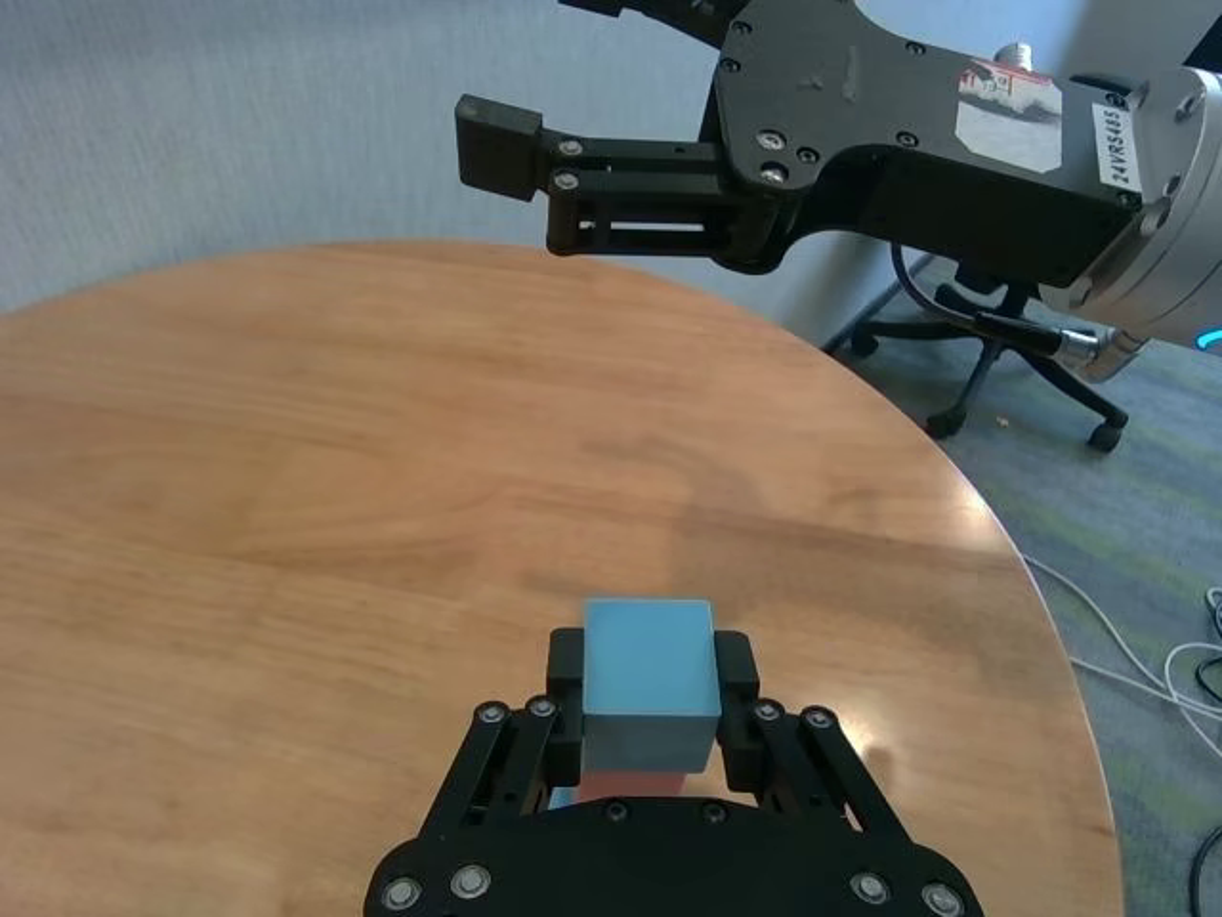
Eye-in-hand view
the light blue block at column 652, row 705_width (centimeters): 2.9
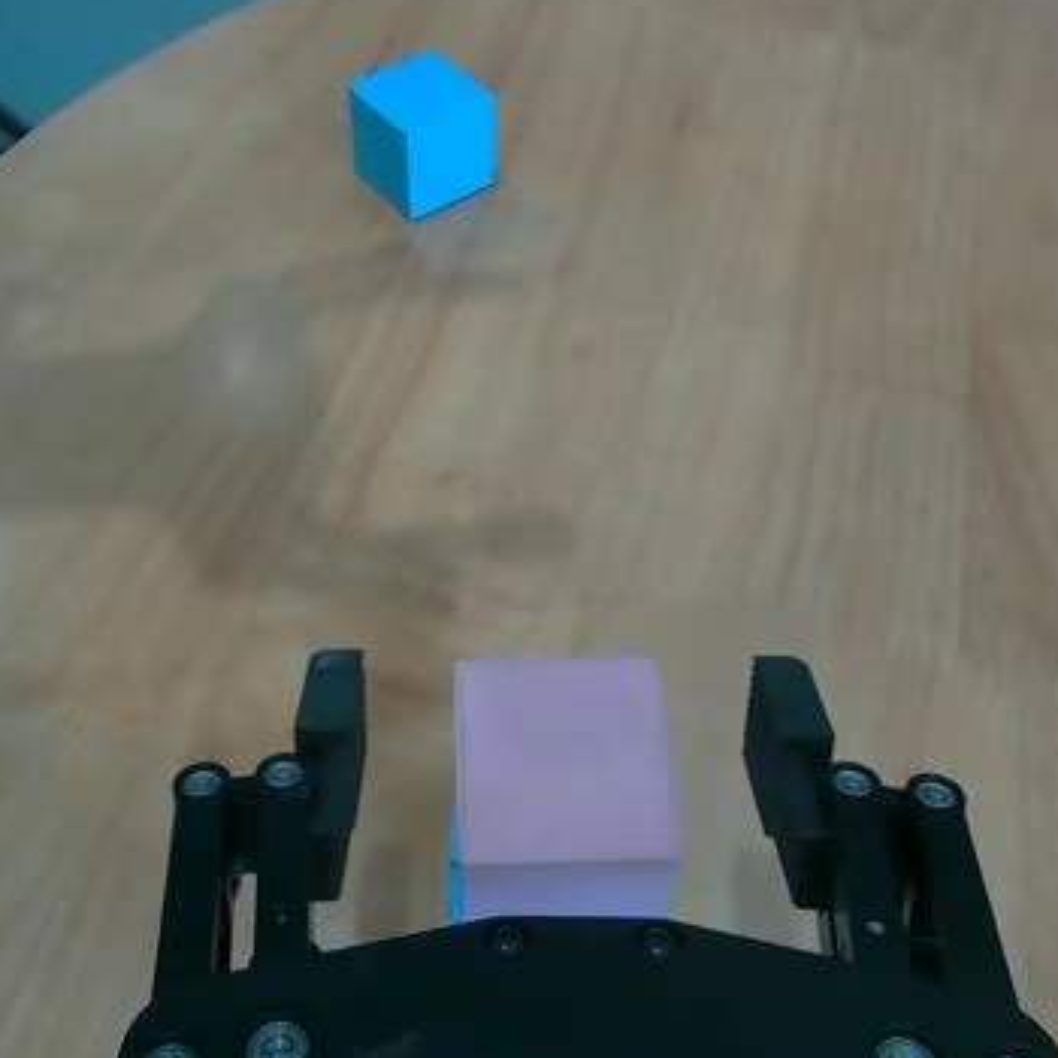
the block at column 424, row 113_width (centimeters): 4.4
